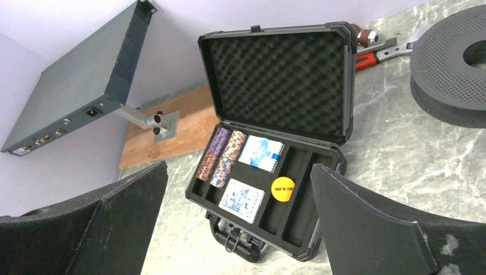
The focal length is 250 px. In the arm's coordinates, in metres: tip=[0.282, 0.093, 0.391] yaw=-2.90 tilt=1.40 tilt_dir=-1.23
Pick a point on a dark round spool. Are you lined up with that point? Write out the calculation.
Dark round spool: pixel (447, 79)
Spot straight below the gripper: (359, 236)
Offset right in the picture ≈ 0.193 m
Offset up in the picture ≈ 0.217 m
Picture right, in the arm's axes = (cos(yaw), sin(yaw)) = (cos(-2.90), sin(-2.90)) = (-0.971, -0.239)
Picture up, in the arm's axes = (-sin(yaw), cos(yaw)) = (0.239, -0.971)
Move = offset right × picture right + offset up × picture up = 0.193 × (-0.971, -0.239) + 0.217 × (0.239, -0.971) = (-0.136, -0.257) m
Goal = tip + move = (0.282, 0.093) + (-0.136, -0.257) = (0.146, -0.164) m
Length of the move = √((-0.136)² + (-0.257)²) = 0.291 m
Lined up (within 0.02 m)? 0.291 ≥ 0.02, so no
